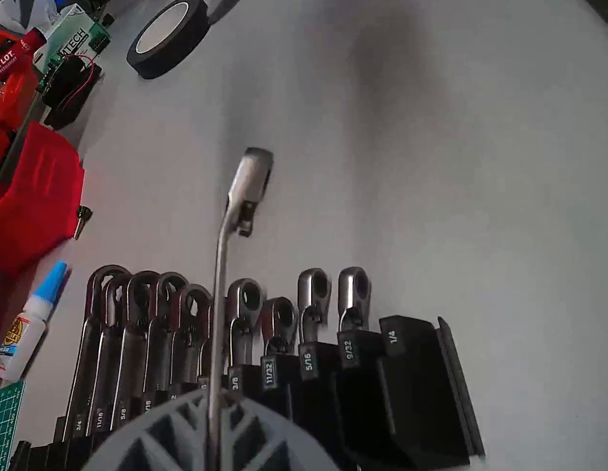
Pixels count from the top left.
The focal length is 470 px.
1. Q: distance between the surface at (313, 41) and the surface at (152, 212)? [millimetres]
Approx. 185 millimeters.
2. camera to the surface at (354, 216) distance pls
[millimetres]
Approx. 258 millimeters.
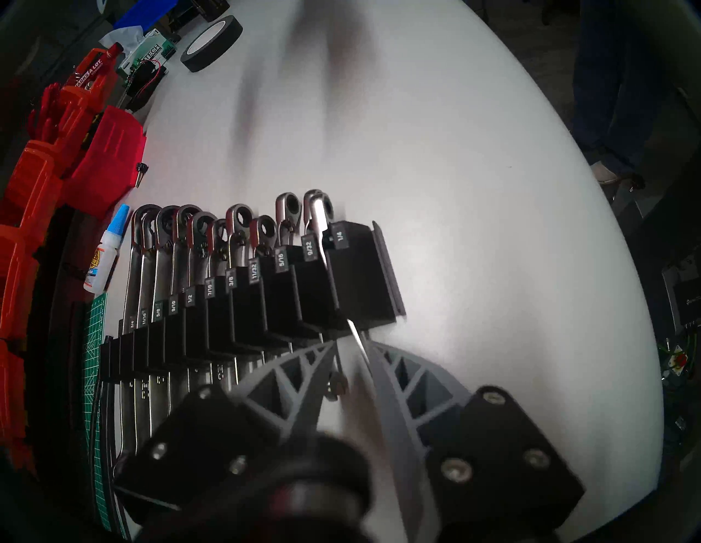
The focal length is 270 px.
3. Q: distance between the surface at (482, 178) and the surface at (371, 458)? [millimetres]
Approx. 158 millimeters.
4. camera to the surface at (422, 315) distance pls
[millimetres]
Approx. 133 millimeters.
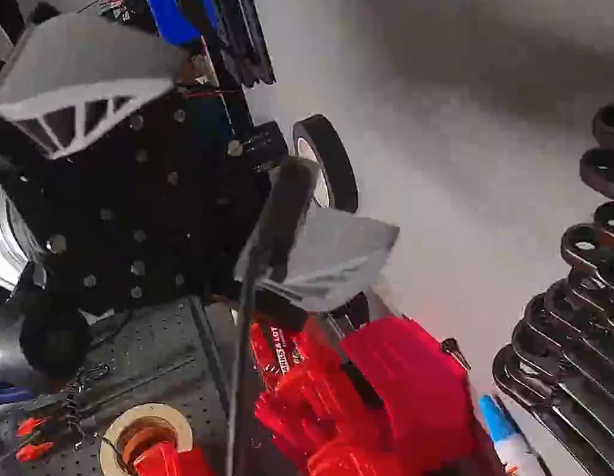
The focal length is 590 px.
5. Q: distance between the surface at (529, 359) and the surface at (558, 194)? [millimetres]
Approx. 87 millimeters.
6. camera to the surface at (196, 277) distance pls
[millimetres]
Approx. 215 millimeters.
